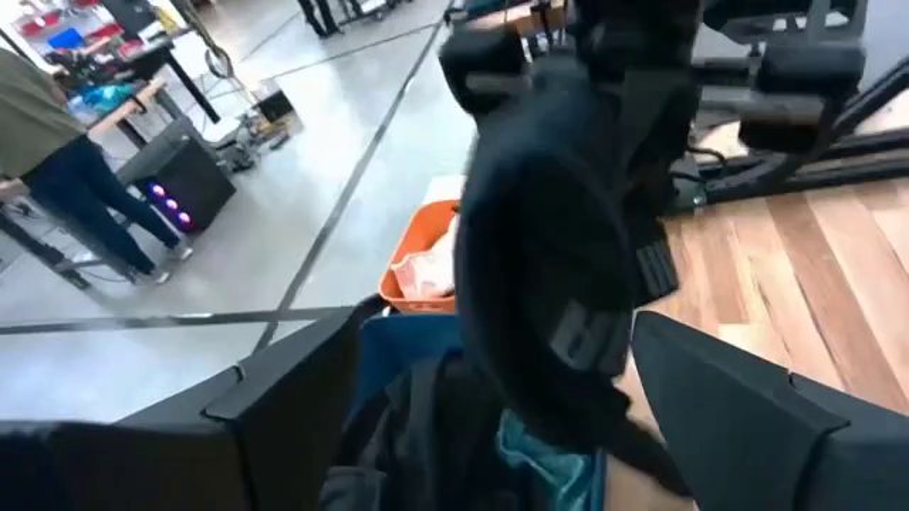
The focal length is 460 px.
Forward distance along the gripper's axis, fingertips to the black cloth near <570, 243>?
6.8 cm
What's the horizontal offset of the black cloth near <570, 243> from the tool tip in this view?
right 3.2 cm
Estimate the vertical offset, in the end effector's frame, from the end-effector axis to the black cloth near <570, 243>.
up 0.2 cm
